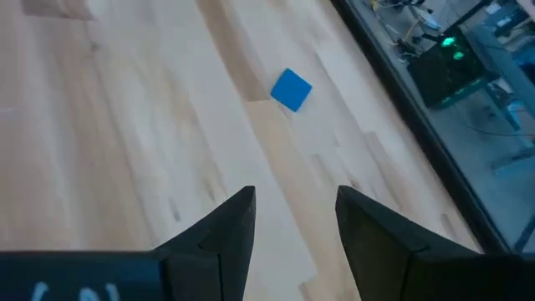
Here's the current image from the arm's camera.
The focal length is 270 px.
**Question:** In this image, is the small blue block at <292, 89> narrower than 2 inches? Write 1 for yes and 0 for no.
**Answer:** 1

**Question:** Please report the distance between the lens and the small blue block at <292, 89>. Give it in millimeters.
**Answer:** 259

